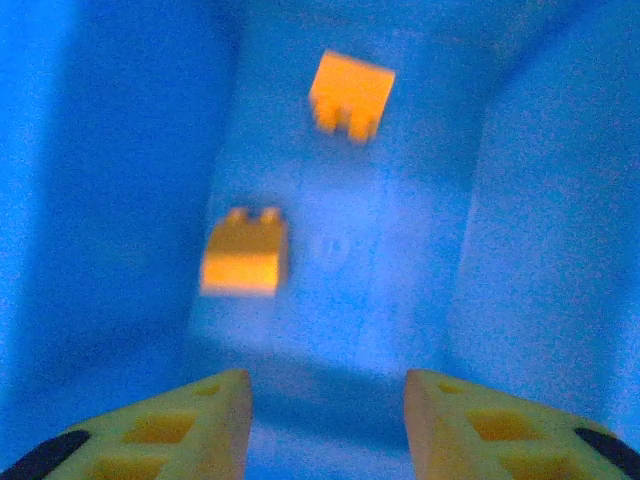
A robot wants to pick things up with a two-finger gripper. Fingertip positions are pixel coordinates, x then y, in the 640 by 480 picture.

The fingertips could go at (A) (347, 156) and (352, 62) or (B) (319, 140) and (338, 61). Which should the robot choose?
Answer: B

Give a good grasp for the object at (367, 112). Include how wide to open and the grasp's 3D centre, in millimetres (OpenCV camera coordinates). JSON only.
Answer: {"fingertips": [[302, 101], [397, 117]], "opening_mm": 46, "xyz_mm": [14, -64, 186]}

